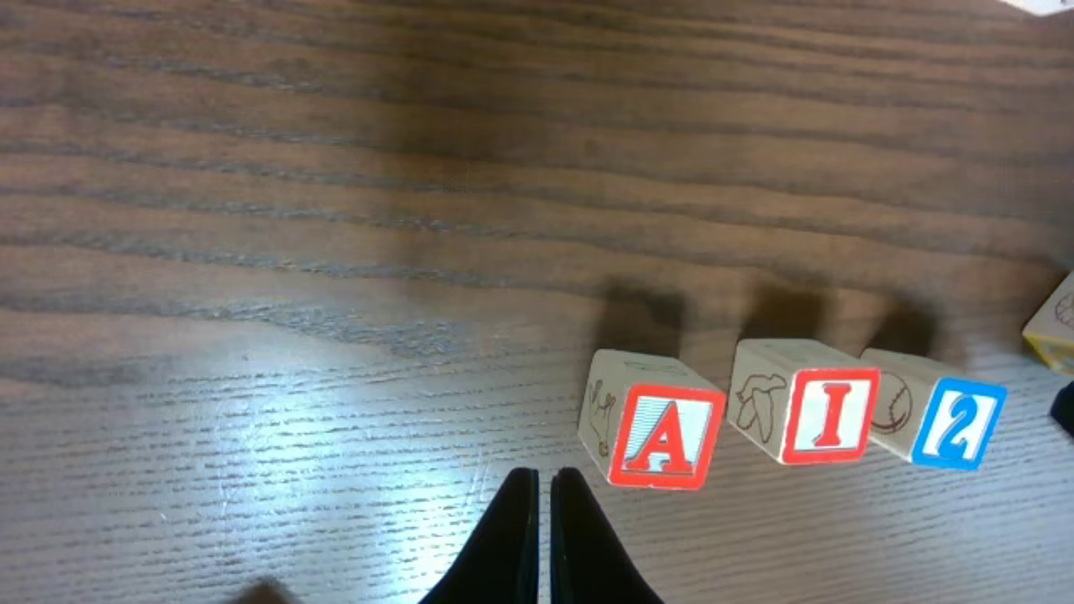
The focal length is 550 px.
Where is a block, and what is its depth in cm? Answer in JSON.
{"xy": [650, 405], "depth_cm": 14.6}
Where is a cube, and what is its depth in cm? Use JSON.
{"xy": [937, 408], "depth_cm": 16.7}
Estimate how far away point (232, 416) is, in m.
0.15
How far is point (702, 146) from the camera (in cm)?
16.4
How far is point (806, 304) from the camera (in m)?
0.18
